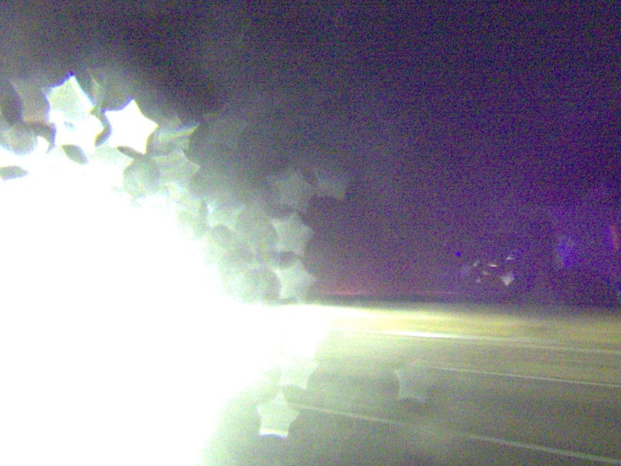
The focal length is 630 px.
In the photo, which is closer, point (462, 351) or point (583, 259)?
point (462, 351)

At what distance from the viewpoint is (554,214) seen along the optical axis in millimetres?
48864

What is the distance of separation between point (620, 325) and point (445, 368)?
16.8 ft

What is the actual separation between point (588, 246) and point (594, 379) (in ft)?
152

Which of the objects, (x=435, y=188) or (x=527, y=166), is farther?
(x=435, y=188)

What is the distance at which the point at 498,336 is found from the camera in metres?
14.6

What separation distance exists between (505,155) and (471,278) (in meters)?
11.3

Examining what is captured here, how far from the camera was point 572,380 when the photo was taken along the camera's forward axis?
8879mm

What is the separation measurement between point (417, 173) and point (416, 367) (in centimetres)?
5102

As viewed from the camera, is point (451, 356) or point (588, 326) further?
point (588, 326)

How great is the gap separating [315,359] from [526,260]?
4456 cm

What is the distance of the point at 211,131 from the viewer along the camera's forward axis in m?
2.31

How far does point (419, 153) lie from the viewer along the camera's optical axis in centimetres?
5918

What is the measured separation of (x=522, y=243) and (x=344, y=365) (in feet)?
146

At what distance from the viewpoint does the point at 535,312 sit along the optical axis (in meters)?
14.3

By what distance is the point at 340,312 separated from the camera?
18.2 m

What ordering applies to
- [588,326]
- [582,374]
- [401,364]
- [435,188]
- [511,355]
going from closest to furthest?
[582,374] → [401,364] → [511,355] → [588,326] → [435,188]

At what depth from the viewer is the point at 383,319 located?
17.1 m

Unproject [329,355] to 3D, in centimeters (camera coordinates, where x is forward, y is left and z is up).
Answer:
(1237, -41, -238)

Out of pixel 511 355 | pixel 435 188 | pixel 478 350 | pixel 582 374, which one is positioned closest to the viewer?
pixel 582 374

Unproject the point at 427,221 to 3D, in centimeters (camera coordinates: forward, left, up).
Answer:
(5784, -1090, 99)

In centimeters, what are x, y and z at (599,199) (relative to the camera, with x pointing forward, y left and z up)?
(4889, -2281, 252)

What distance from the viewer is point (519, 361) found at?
35.9ft
